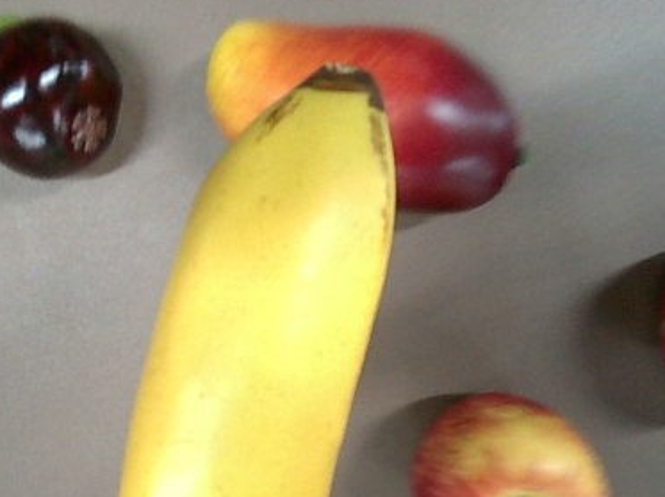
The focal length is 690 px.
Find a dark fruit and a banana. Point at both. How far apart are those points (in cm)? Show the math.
Dark fruit: pixel (40, 91), depth ≈ 25.6 cm
Banana: pixel (261, 337), depth ≈ 11.0 cm
Offset in the image plane ≈ 12.0 cm
Depth offset = 25.6 - 11.0 = 14.6 cm
Distance = √(offset in the image plane² + depth offset²) = √(12.0² + 14.6²) = 18.9 cm
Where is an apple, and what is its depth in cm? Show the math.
Location: (510, 483)
Edges: (412, 491), (608, 491)
Span in the image = 608 - 412 = 196 px
Physical span ≈ 7.2 cm
Distance from the camera = focal length × physical span / span in the image = 690 × 7.2 / 196 = 25.3 cm
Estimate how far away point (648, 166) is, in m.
0.29
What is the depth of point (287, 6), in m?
0.29
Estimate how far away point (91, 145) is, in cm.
26.8
